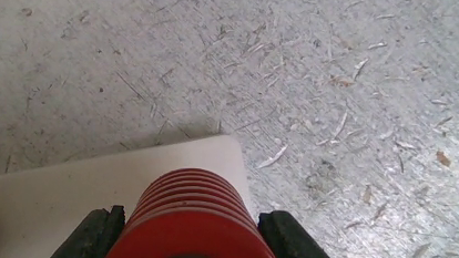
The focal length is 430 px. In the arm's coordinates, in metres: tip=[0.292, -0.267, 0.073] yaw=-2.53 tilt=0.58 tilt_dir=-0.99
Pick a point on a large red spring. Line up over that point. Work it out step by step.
Large red spring: pixel (189, 207)
Where the gripper would land: (194, 235)
Offset right in the picture ~ -0.002 m
Offset up in the picture ~ 0.010 m
Picture right, in the arm's axes = (cos(yaw), sin(yaw)) = (cos(-2.53), sin(-2.53)) = (-0.819, -0.574)
Picture up, in the arm's axes = (-sin(yaw), cos(yaw)) = (0.574, -0.819)
Move = offset right * picture right + offset up * picture up = -0.002 * (-0.819, -0.574) + 0.010 * (0.574, -0.819) = (0.007, -0.007) m
Target = tip + move = (0.292, -0.267) + (0.007, -0.007) = (0.299, -0.274) m
Length of the move = sqrt(0.007**2 + (-0.007)**2) = 0.010 m
Already lined up (within 0.02 m)? 0.010 < 0.02, so yes
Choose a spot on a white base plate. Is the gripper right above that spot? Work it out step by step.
White base plate: pixel (51, 191)
Where the gripper would land: (194, 235)
Offset right in the picture ~ -0.051 m
Offset up in the picture ~ 0.004 m
Picture right, in the arm's axes = (cos(yaw), sin(yaw)) = (cos(-2.53), sin(-2.53)) = (-0.819, -0.574)
Picture up, in the arm's axes = (-sin(yaw), cos(yaw)) = (0.574, -0.819)
Move = offset right * picture right + offset up * picture up = -0.051 * (-0.819, -0.574) + 0.004 * (0.574, -0.819) = (0.044, 0.026) m
Target = tip + move = (0.292, -0.267) + (0.044, 0.026) = (0.336, -0.241) m
Length of the move = sqrt(0.044**2 + 0.026**2) = 0.051 m
Lined up (within 0.02 m)? 0.051 >= 0.02, so no
